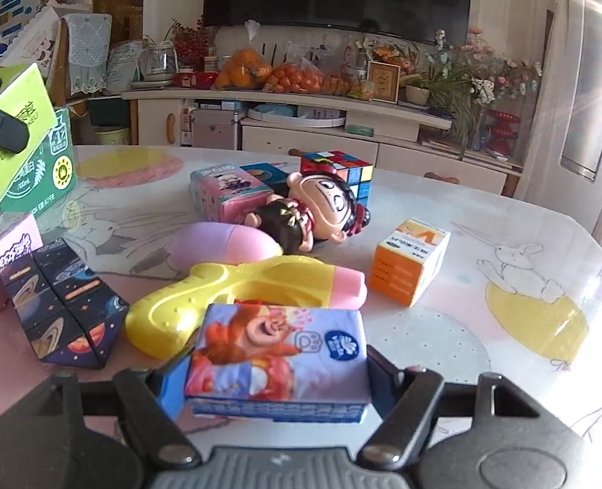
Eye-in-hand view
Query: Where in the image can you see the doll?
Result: <310, 215>
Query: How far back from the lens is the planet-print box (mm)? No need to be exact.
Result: It's about 144 millimetres away.
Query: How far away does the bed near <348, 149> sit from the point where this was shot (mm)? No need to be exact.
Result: I can't find the bed in this picture.
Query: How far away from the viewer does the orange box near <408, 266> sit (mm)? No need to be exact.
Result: Somewhere near 206 millimetres.
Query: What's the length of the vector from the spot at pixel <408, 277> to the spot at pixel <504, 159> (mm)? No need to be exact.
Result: Roughly 1243 millimetres in a straight line.
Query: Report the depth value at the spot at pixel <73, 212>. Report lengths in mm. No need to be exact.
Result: I'd estimate 297 millimetres.
